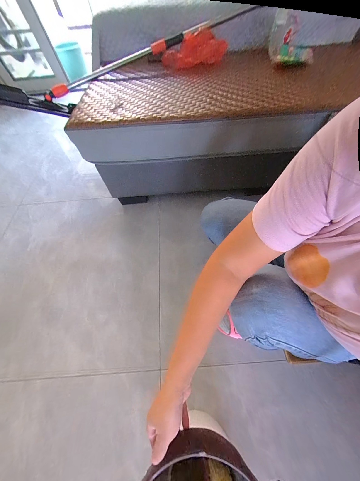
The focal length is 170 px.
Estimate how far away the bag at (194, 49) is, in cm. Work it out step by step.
Endpoints: (161, 57), (228, 45)
Real size ≈ 29.8 cm
Size in pixels = √((228 − 161)² + (57 − 45)²) = 68 px
Distance = focal length × real size / size in pixels = 170 × 29.8 / 68 = 74.5 cm
